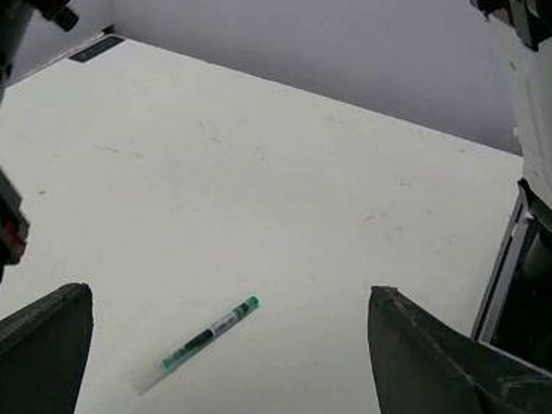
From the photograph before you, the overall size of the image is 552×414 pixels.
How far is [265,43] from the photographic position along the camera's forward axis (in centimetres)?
93.0

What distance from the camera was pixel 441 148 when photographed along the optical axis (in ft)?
2.600

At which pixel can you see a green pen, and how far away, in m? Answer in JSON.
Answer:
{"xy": [209, 335], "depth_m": 0.517}

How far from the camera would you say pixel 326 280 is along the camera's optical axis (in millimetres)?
587

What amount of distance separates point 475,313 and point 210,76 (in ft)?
1.766

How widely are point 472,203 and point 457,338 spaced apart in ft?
2.077

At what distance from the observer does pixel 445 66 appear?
821mm

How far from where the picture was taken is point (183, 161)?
0.724m

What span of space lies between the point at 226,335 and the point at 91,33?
2.294 ft

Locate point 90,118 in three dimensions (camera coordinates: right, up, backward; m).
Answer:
(-0.253, 0.120, -0.786)

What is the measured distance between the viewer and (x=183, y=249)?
1.986 ft

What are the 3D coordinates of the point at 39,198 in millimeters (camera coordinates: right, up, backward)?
(-268, 9, -648)

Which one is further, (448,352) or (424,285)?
(424,285)

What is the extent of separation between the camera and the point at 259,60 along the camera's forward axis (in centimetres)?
95.3

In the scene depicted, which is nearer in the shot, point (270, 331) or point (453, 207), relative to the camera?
point (270, 331)

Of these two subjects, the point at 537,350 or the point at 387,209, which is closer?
the point at 537,350

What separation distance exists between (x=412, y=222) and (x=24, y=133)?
502mm

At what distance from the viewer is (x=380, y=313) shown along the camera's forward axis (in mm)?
134
